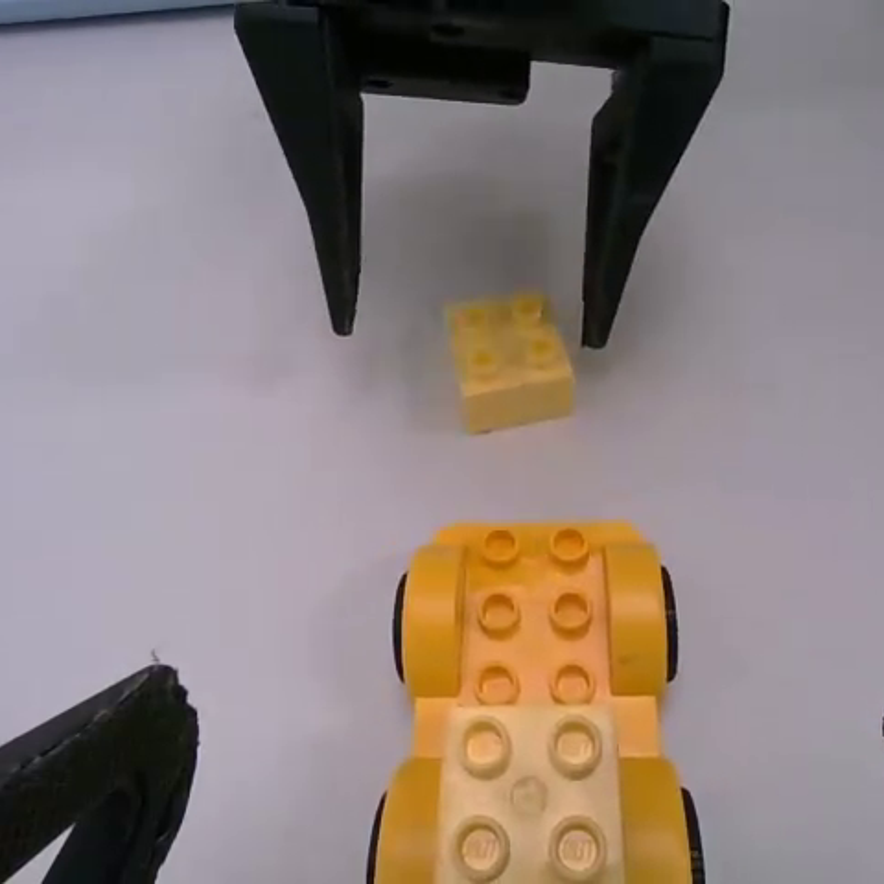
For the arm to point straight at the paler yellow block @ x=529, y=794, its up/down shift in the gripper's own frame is 34 mm down.
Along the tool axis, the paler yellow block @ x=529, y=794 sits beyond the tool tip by 13 mm.
